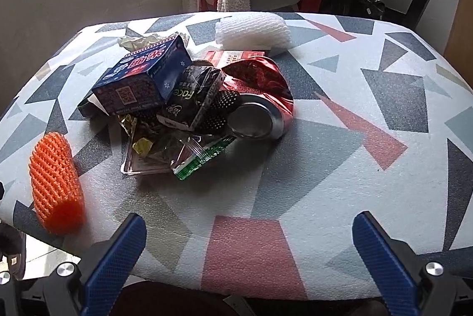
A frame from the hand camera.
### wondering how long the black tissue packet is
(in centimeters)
My estimate is 6.9cm.

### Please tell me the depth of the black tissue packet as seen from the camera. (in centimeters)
It's roughly 23.0cm from the lens.

